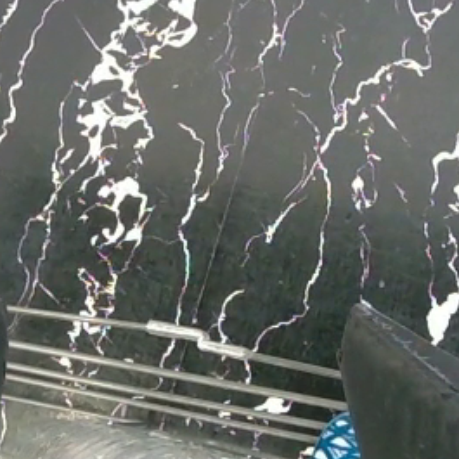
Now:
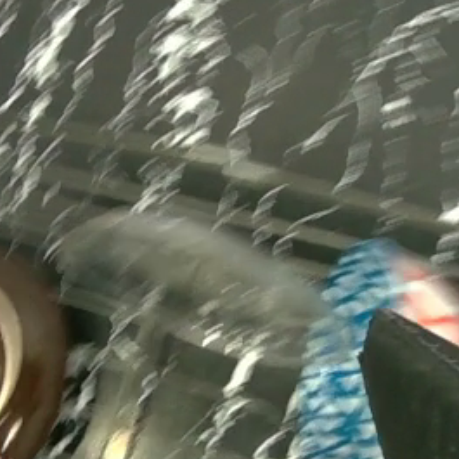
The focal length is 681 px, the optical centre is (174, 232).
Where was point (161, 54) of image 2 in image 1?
[90, 127]
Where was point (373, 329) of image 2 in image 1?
on the gripper
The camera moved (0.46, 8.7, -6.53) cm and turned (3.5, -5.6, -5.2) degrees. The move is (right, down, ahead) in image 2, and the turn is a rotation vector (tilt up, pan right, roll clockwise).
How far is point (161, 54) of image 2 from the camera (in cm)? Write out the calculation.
In image 1: (90, 127)
Lens distortion: small
With the camera's turn undone = (90, 127) rotated by (-3.5, 5.6, 5.2) degrees = (165, 166)
Shift in y = 166 − 54 = 112 px
Pixels from centre = 166 − 232 = -66 px
Depth = (focal length × move down − pixels from centre × move ahead) / shift = (681 × 8.7 − (-66) × (-6.53)) / 112 = (5924.7 − 430.98) / 112 = 5493.72 / 112 = 49.1 cm
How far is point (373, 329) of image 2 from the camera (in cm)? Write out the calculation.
In image 1: it moves with the camera, so can't triangulate
Estimated depth ≈ 14.1 cm
